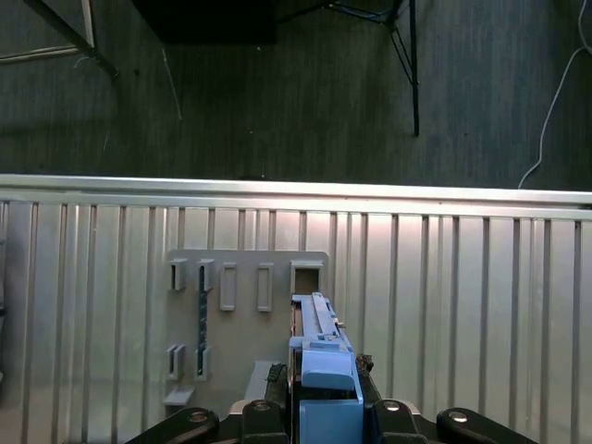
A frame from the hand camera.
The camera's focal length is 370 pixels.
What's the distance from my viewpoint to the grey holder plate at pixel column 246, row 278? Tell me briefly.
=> 464 mm.
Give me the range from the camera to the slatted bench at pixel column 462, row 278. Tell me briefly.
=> Roughly 471 mm from the viewpoint.
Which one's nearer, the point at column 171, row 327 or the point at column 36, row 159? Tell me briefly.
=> The point at column 171, row 327, it seems.
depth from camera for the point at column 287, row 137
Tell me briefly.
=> 1306 mm, roughly.
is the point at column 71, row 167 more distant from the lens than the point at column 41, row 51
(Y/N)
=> Y
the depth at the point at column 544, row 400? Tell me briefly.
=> Looks like 466 mm.
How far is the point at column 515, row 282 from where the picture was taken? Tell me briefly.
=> Maybe 469 mm.
